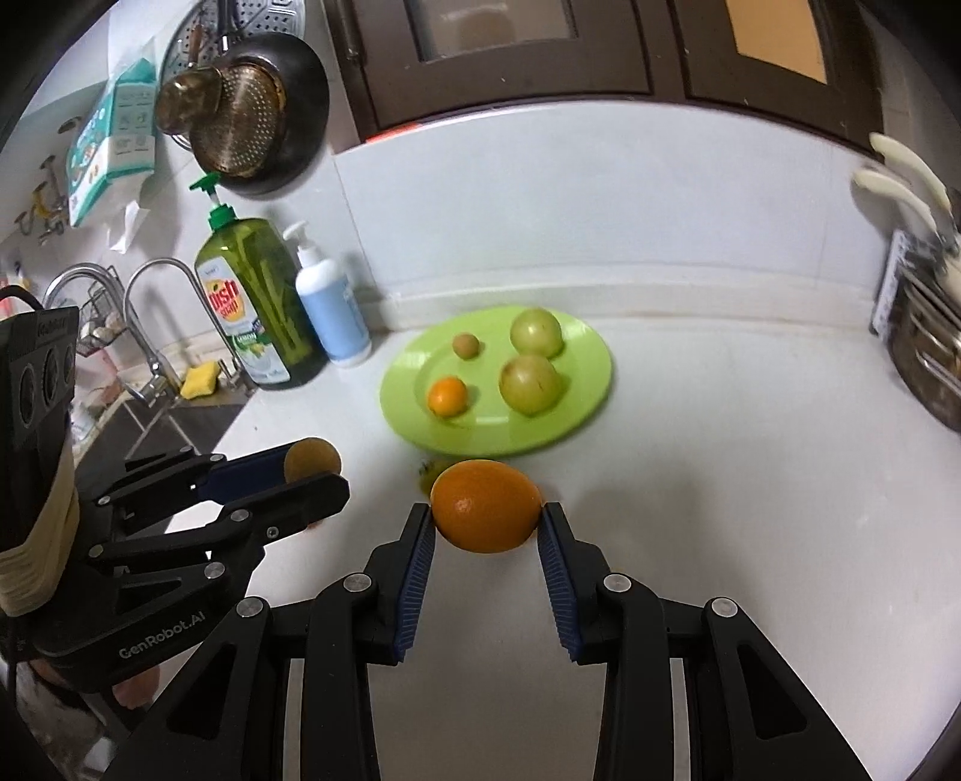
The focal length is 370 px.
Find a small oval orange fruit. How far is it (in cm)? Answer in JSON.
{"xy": [485, 505], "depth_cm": 10.7}
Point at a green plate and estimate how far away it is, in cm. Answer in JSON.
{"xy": [488, 429], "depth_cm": 30.4}
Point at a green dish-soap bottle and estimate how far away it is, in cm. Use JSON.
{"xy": [245, 267], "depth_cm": 31.7}
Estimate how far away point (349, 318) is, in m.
0.398
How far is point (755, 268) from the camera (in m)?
0.333
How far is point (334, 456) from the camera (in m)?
0.146
